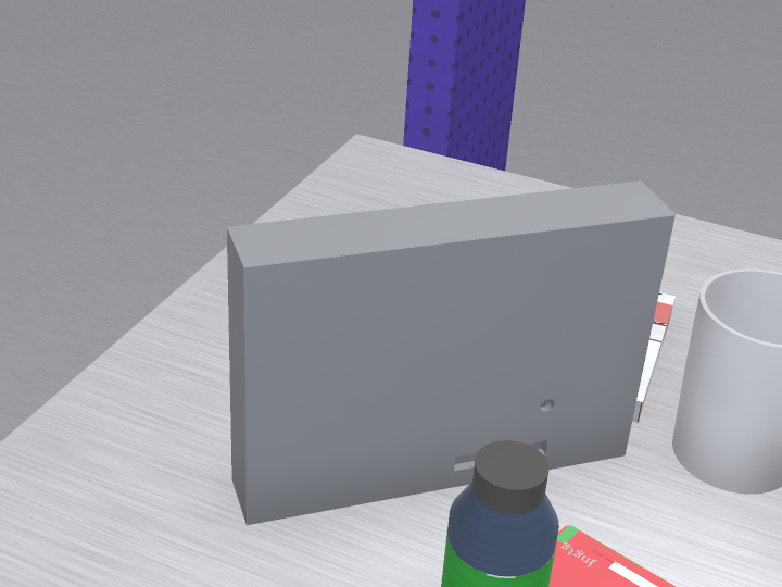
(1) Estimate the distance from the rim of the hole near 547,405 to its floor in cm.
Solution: Around 0.4 cm.
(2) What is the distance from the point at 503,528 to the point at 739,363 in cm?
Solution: Around 17.1 cm.
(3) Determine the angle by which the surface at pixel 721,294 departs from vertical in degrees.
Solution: Around 1°.
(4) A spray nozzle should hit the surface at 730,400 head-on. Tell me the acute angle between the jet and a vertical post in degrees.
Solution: Around 88°.
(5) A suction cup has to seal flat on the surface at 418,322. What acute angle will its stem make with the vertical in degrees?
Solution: Around 90°.
